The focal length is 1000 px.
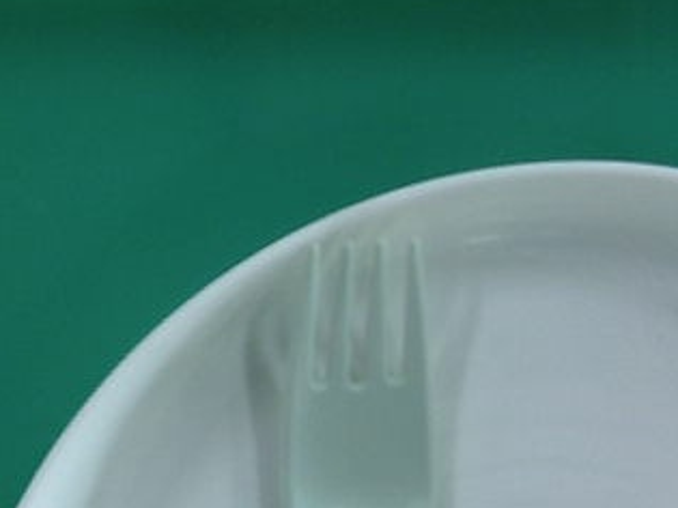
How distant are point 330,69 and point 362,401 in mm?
55

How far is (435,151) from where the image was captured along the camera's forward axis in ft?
0.556

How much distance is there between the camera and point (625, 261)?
166 millimetres

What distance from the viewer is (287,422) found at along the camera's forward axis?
0.534ft

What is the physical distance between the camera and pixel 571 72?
17.1 centimetres

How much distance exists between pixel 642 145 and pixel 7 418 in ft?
0.381

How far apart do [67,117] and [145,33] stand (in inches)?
0.74

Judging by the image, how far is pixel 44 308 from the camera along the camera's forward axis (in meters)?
0.163

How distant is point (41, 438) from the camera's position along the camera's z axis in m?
0.164

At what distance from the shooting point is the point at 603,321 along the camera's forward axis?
0.169m

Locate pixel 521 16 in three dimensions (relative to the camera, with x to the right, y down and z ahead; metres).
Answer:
(0.030, -0.040, 0.170)

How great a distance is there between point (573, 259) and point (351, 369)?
40mm

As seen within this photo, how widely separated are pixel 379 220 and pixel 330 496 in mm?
48

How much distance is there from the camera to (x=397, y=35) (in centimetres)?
16.8

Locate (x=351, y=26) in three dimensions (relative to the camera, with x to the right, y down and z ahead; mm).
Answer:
(2, -38, 167)

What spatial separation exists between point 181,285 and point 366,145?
3.9 cm

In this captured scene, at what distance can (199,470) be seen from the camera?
16.1 centimetres

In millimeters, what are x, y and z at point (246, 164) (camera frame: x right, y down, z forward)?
(-15, -15, 166)
